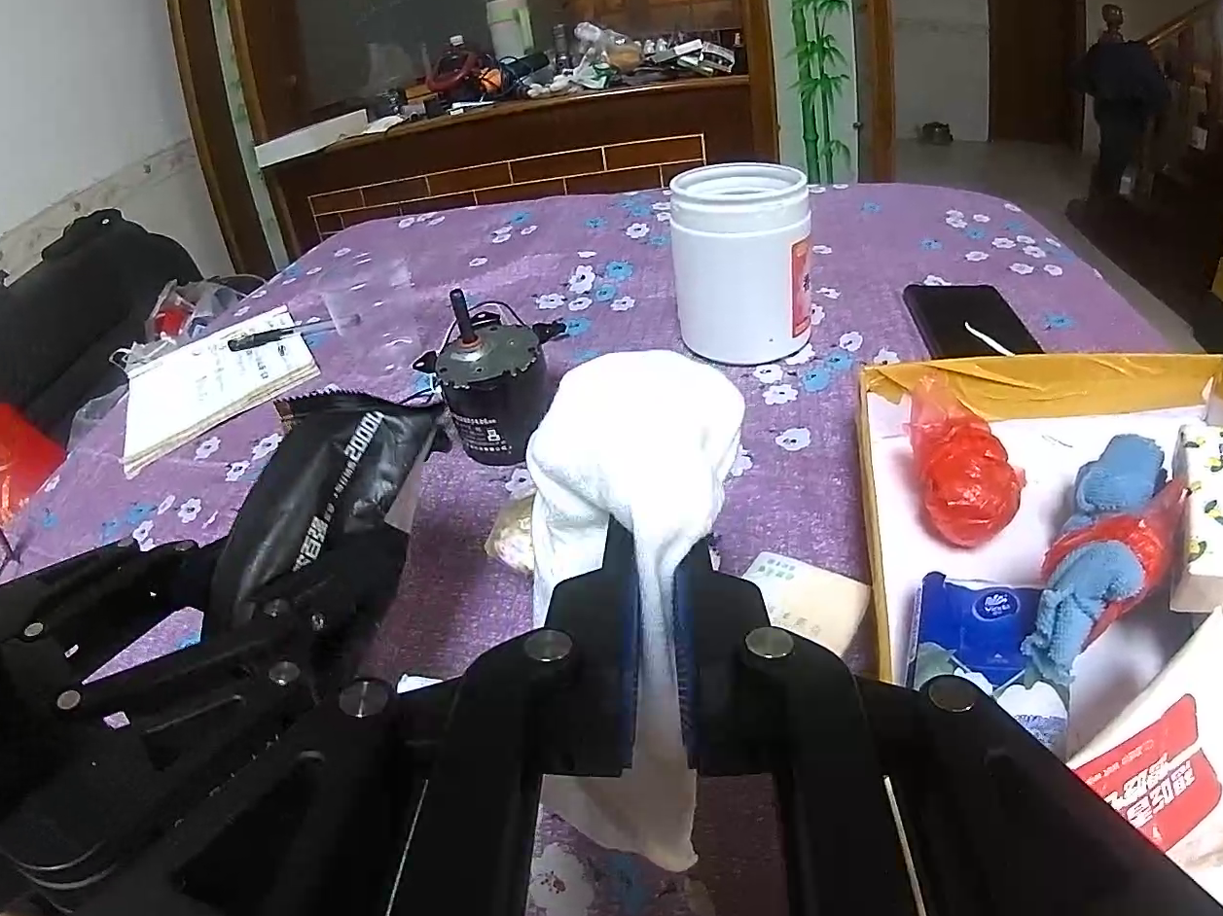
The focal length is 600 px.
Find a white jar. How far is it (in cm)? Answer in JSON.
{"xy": [739, 273], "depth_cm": 32.5}
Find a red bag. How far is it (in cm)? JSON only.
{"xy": [968, 473], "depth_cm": 20.7}
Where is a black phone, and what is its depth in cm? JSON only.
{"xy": [968, 322], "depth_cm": 35.8}
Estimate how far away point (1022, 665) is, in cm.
14.1
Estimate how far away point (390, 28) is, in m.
1.214
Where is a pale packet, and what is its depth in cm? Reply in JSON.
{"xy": [812, 599], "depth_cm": 19.1}
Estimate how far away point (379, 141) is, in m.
1.165
